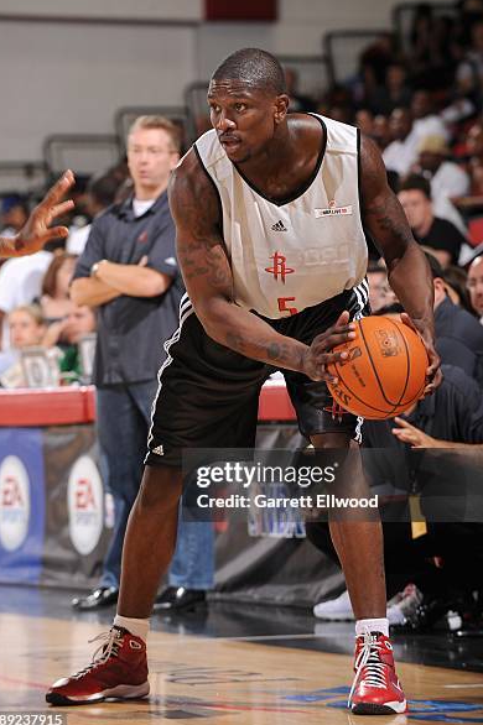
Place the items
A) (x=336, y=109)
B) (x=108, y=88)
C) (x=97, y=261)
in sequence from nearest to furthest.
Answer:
(x=97, y=261), (x=336, y=109), (x=108, y=88)

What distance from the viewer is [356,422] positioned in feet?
25.8

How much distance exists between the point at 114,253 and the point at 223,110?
506 centimetres

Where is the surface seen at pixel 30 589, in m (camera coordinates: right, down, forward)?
(-1.07, 1.16, 14.37)

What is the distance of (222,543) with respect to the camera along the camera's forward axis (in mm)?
12847

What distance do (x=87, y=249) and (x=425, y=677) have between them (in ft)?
13.9

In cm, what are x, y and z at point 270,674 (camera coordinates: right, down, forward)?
(9, 98, 884)

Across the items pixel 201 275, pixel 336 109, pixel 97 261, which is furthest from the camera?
pixel 336 109

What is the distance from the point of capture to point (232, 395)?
8004mm

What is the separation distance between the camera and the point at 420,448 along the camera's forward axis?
952 centimetres

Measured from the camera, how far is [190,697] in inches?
317

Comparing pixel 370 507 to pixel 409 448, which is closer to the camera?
pixel 370 507

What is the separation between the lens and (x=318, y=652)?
9.76 m

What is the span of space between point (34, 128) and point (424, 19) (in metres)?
5.52

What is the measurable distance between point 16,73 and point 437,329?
24.1m

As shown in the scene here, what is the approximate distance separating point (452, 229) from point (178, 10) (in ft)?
62.4

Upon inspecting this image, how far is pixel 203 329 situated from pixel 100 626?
11.5 feet

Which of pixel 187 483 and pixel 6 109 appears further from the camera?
pixel 6 109

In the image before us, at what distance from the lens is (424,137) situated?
26.1 metres

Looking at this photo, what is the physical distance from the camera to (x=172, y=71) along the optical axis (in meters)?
35.7

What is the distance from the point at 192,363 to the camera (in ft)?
26.2

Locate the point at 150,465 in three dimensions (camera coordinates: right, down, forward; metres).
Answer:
(-0.26, 0.30, 8.08)
